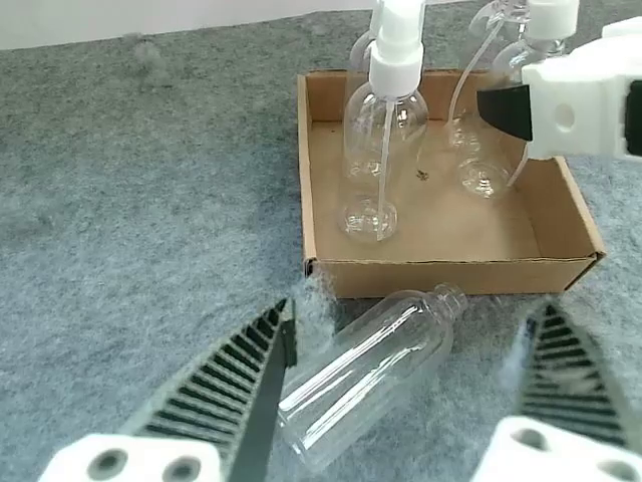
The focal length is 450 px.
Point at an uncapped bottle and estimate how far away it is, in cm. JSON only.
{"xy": [360, 376], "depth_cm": 23.3}
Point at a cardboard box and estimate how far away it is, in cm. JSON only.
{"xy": [452, 277], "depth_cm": 24.2}
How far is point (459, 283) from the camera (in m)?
0.25
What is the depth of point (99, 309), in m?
0.25
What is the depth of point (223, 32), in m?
0.40
